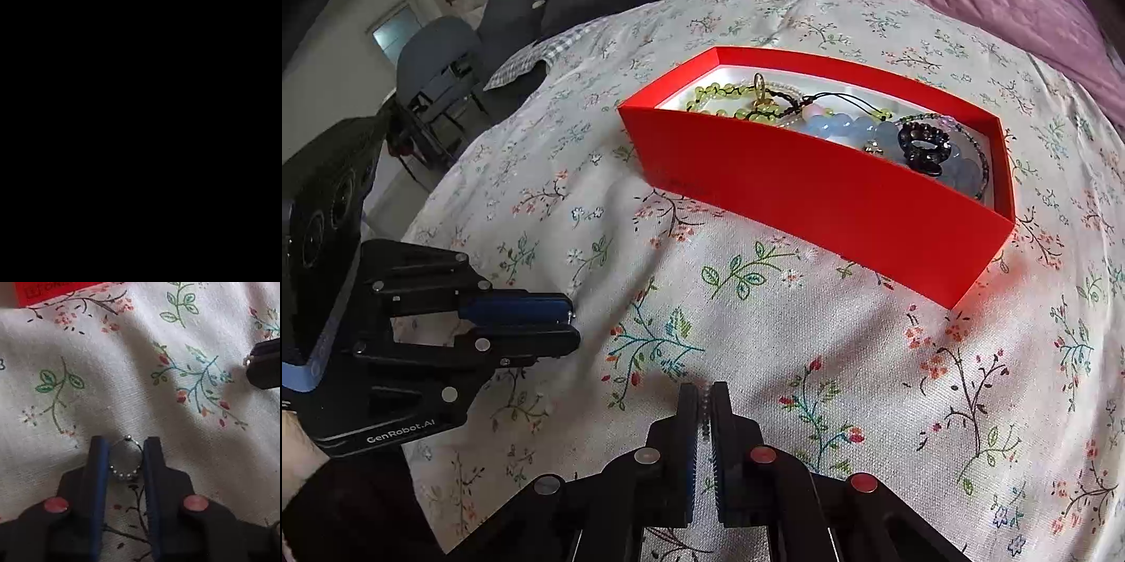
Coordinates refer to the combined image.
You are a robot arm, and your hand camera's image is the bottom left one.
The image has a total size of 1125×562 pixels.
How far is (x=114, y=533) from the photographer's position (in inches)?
4.44

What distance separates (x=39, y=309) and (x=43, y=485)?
0.290 ft

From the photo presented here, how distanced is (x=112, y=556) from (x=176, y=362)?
3.65 inches

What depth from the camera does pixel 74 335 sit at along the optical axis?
138 millimetres

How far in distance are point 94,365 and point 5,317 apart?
0.05m

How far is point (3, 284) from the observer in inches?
5.72

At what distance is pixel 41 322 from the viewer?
13.8cm

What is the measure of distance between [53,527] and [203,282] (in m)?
0.16

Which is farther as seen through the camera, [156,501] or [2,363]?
[2,363]

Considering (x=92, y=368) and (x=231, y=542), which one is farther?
(x=92, y=368)

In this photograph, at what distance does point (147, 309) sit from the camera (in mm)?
150

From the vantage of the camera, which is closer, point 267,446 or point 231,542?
point 231,542

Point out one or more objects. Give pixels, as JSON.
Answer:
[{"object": "small silver beaded ring", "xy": [126, 461]}]

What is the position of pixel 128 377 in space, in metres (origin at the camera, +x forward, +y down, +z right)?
(0.136, -0.020, -0.005)

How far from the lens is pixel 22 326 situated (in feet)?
0.44

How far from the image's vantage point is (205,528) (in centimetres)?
7.4

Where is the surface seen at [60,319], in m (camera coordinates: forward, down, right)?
(0.139, -0.050, -0.039)

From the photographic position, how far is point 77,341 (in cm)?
13.7
